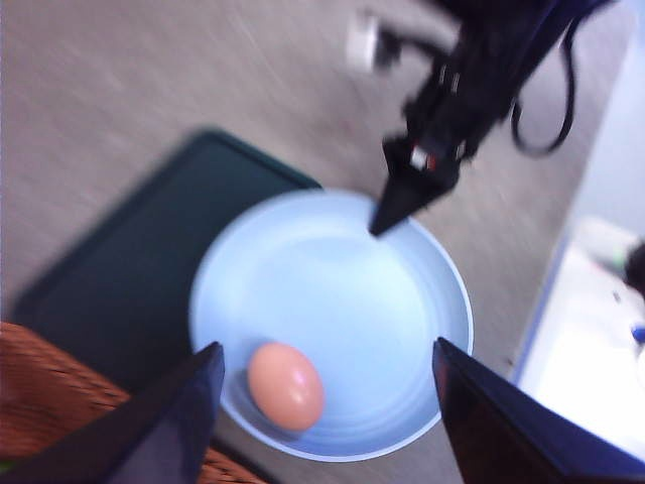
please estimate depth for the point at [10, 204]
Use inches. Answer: About 16.7 inches.
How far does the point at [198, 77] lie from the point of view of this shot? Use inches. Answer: It's roughly 21.1 inches from the lens.
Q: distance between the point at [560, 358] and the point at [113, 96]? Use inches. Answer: Estimated: 20.5 inches.
